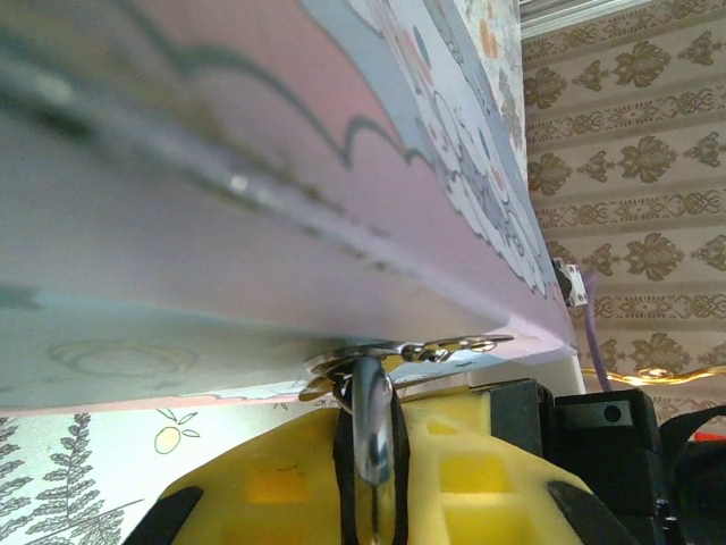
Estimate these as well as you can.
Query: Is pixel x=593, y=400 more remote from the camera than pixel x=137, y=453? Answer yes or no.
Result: Yes.
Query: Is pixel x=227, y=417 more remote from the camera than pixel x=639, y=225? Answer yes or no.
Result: No.
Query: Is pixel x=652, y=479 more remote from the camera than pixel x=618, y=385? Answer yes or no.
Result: No.
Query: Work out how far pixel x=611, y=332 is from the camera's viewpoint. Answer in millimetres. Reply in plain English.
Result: 642 millimetres from the camera.
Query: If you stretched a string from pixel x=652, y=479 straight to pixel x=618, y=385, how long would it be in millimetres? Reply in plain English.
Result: My estimate is 509 millimetres.
